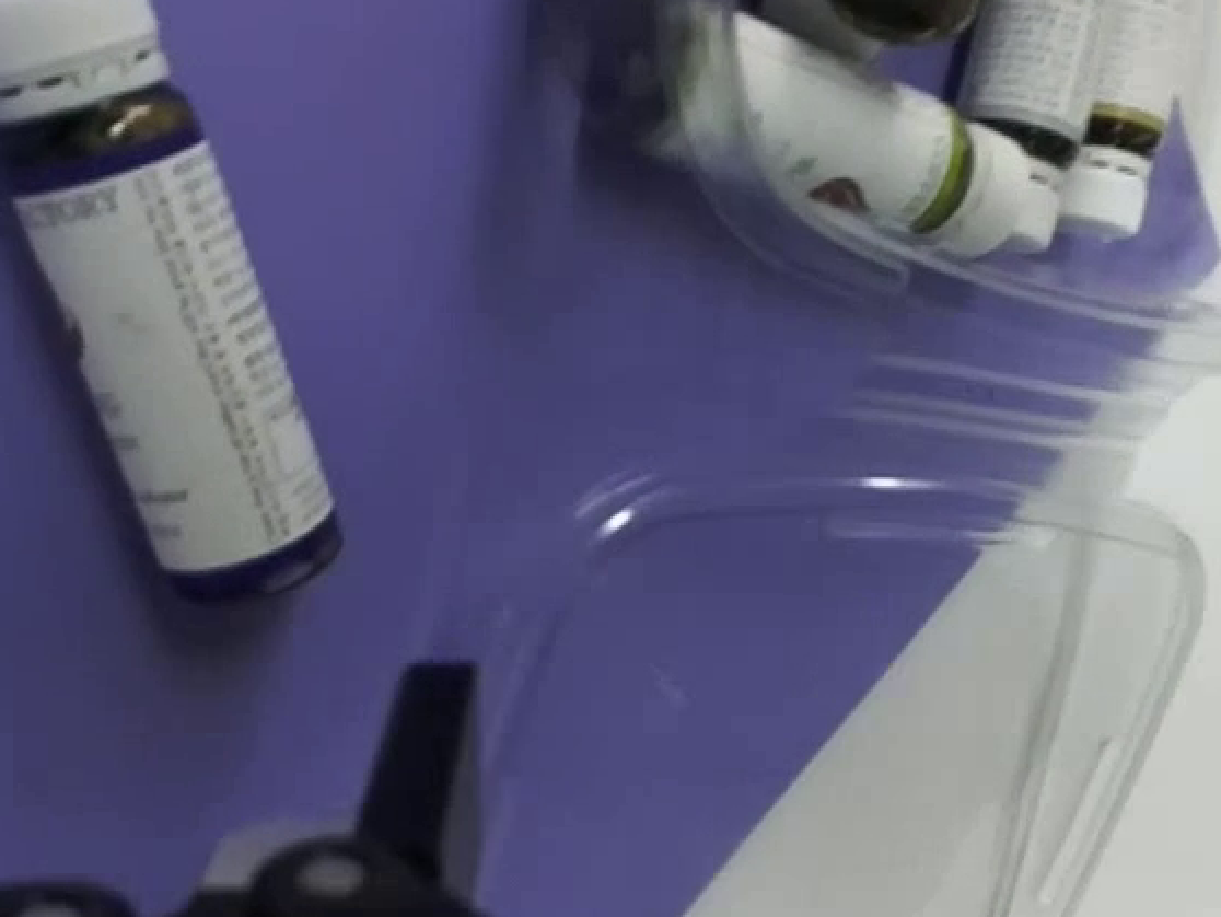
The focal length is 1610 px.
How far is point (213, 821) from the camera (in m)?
0.235
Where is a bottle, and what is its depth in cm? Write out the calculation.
Location: (117, 187)
Opposite edges: (65, 315), (245, 251)
Apparent span = √((245 - 65)² + (315 - 251)²) = 191 px
Physical span ≈ 2.3 cm
Distance = focal length · physical span / apparent span = 1610 · 2.3 / 191 = 19.4 cm
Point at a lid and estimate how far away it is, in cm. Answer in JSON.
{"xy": [68, 22], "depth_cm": 18.3}
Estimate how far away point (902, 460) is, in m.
0.318
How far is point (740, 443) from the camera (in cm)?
28.9
